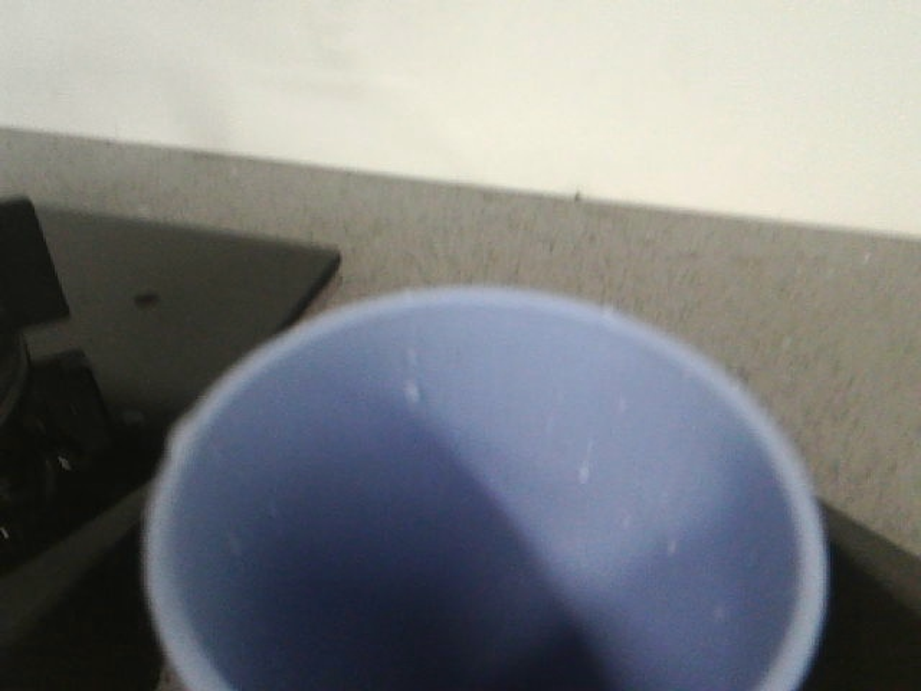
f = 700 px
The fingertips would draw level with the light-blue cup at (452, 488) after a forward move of 1.4cm.
